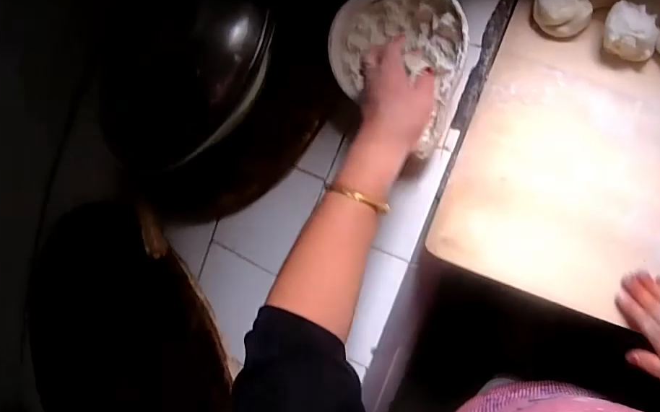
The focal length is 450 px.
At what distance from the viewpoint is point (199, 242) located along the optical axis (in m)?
0.683

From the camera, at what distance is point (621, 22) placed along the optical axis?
16.53 inches

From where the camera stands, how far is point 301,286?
36.4 centimetres

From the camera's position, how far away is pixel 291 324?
35.7 cm

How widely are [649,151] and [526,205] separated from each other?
17.5 centimetres

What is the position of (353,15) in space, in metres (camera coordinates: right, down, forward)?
(0.020, -0.236, 0.518)

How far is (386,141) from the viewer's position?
396 millimetres

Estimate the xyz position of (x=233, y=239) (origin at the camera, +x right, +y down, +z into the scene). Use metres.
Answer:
(-0.149, 0.051, 0.667)

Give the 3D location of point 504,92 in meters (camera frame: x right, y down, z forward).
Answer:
(0.220, -0.147, 0.525)

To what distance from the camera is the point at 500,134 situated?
0.518 m

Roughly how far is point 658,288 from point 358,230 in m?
0.356

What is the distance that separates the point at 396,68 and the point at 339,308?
0.747ft

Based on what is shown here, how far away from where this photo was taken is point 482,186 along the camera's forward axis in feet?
1.702

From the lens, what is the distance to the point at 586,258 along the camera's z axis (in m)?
0.459

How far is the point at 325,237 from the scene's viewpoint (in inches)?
14.69
